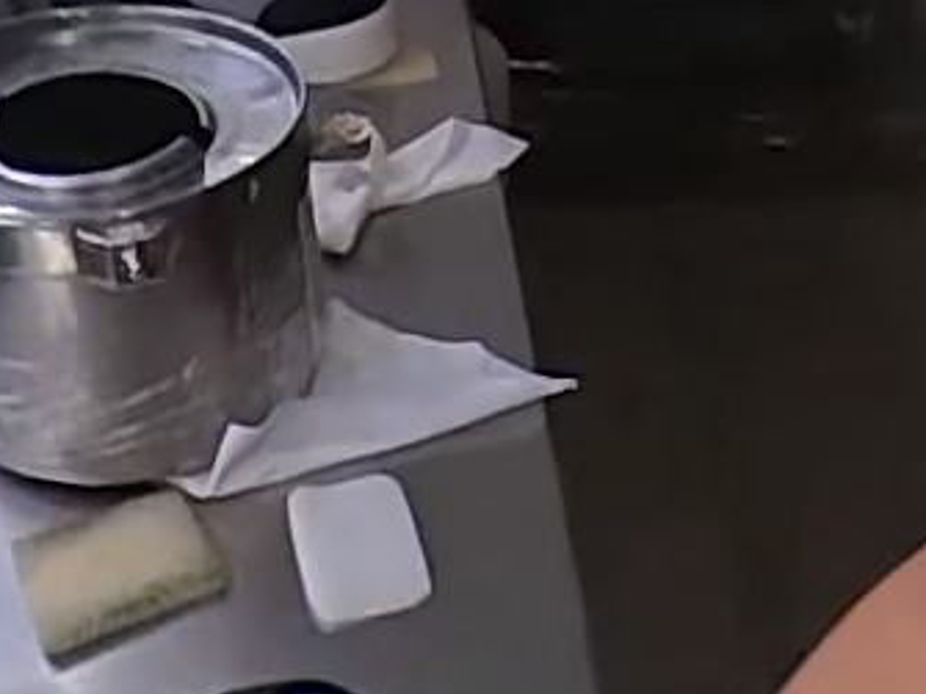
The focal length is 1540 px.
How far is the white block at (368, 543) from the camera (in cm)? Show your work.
Opposite edges: (339, 481), (376, 618)
Actual size ≈ 4.9 cm
Apparent size = √((376 − 339)² + (618 − 481)²) = 142 px
Distance from the camera = focal length × actual size ÷ apparent size = 1540 × 4.9 ÷ 142 = 53.1 cm
